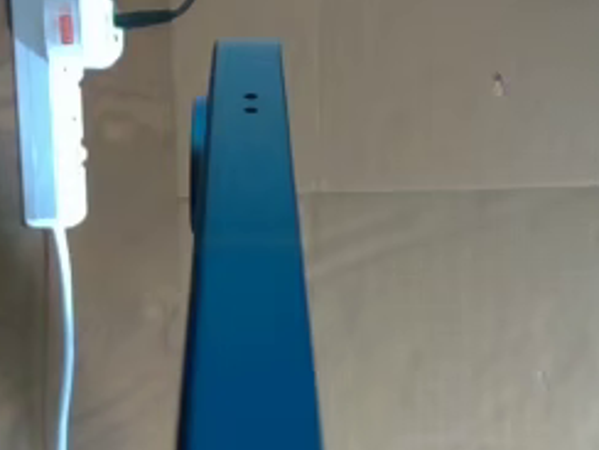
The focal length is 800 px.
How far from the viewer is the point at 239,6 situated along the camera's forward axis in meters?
0.909

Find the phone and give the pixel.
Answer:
(249, 387)

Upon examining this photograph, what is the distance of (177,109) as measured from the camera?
94.3 cm

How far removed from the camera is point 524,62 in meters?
0.867

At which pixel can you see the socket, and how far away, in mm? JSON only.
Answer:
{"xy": [50, 72], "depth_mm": 495}

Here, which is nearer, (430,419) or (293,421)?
(293,421)

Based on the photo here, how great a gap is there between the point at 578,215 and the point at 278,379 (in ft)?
2.806

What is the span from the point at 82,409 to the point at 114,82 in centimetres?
29.0

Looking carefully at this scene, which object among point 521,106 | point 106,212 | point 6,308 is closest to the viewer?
point 6,308

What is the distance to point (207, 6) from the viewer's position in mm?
915

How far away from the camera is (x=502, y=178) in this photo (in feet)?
2.894

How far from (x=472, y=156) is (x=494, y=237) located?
92 mm

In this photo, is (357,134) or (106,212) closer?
(106,212)

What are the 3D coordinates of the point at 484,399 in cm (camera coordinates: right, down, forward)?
(20.7, 19.7, 90.9)

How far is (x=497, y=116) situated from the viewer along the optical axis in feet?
2.877

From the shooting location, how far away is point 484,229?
89.0 cm

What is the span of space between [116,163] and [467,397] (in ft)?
1.567

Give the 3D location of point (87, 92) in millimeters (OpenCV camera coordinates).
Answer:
(-171, -106, 634)

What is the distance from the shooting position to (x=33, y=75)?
496 millimetres
